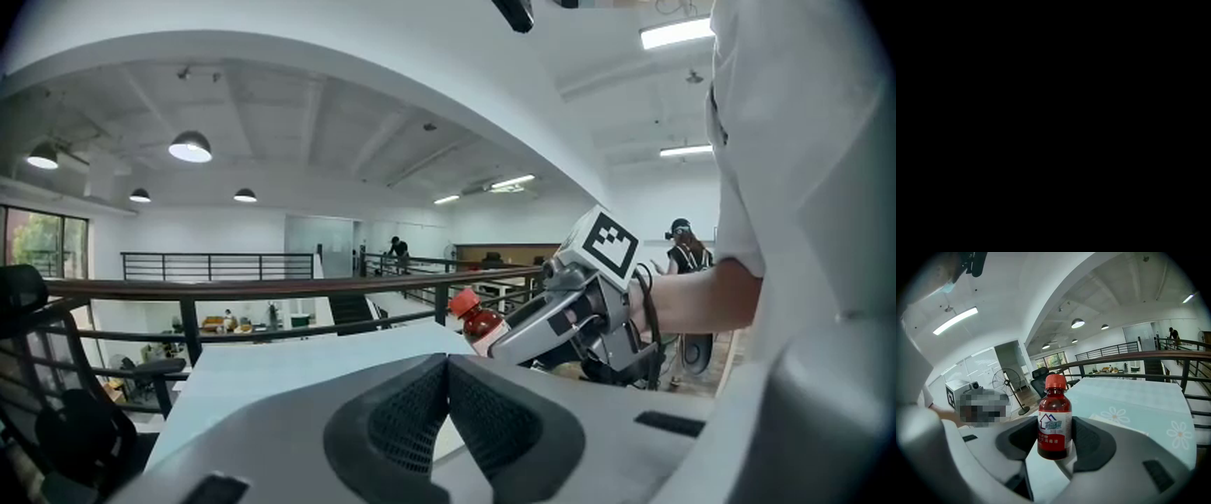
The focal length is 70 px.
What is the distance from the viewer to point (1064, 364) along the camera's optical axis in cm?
144.2

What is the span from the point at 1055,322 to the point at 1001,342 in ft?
11.354

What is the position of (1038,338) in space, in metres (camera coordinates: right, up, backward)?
(-1.219, 3.071, -5.091)

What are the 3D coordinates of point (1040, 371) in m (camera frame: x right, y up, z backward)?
(-0.277, 0.160, -1.472)

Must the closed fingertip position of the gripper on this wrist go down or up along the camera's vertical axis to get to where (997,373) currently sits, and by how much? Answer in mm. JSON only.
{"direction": "up", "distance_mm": 250}

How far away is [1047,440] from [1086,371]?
687.6cm

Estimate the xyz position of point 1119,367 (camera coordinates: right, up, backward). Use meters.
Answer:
(4.554, 0.837, -4.206)

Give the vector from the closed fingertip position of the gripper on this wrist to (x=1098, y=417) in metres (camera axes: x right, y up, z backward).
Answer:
(0.202, -0.120, -0.175)

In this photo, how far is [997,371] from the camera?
208.6 cm

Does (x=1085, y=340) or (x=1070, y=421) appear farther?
(x=1085, y=340)

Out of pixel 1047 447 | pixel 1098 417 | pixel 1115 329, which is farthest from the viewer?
pixel 1115 329

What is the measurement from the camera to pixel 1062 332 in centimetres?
543.0

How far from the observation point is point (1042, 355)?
226.52 inches

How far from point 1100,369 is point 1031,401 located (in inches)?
226.40

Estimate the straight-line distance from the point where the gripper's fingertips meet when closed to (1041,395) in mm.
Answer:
1245

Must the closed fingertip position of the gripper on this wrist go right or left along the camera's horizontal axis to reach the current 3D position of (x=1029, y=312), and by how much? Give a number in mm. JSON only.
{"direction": "left", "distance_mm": 643}

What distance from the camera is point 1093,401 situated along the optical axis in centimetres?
50.0

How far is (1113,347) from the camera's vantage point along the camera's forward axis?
450.6cm

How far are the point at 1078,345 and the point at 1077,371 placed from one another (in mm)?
2821

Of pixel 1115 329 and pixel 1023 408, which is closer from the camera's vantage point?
pixel 1023 408

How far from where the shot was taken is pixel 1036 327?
175.1cm

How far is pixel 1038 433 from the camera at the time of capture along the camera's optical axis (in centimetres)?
8.0

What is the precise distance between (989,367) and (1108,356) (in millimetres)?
2997

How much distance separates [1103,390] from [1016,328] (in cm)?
319.9

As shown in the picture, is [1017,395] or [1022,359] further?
[1017,395]

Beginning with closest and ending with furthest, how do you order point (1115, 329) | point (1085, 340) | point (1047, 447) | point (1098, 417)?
point (1047, 447) → point (1098, 417) → point (1115, 329) → point (1085, 340)

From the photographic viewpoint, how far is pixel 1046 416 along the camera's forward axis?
7.7 centimetres
